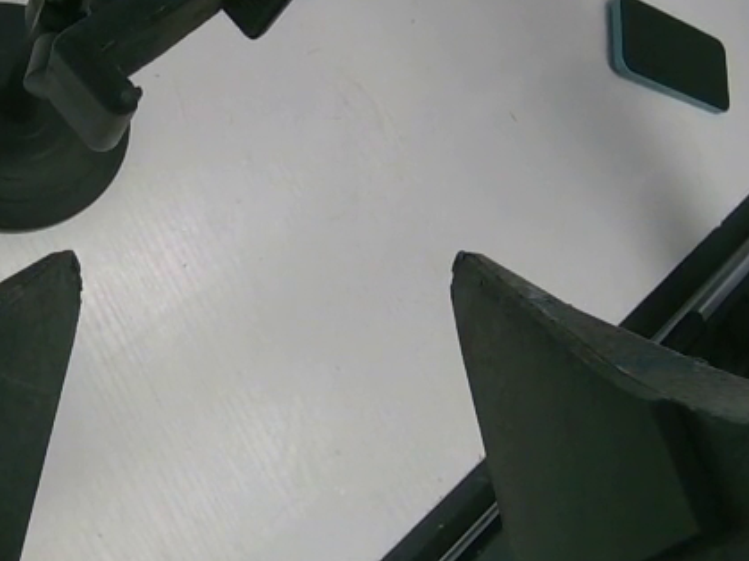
Query: Which side of the fingers is the phone stand at <9, 131> on, and how far over in mm?
Result: 119 left
Query: how far do I still have to push forward to be even with the phone stand at <9, 131>
I need it in mm. Digits only.
Result: 142
